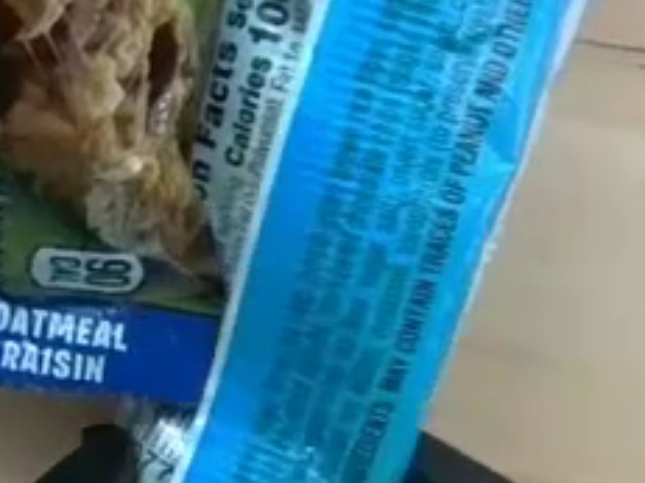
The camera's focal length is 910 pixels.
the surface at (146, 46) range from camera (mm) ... 83
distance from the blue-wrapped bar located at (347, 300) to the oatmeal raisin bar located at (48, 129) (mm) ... 32
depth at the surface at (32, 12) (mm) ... 79
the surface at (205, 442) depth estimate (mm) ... 89
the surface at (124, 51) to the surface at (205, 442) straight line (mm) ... 38
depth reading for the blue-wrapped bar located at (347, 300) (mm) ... 86
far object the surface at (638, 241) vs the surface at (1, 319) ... surface at (638, 241)
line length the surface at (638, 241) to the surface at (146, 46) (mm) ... 61
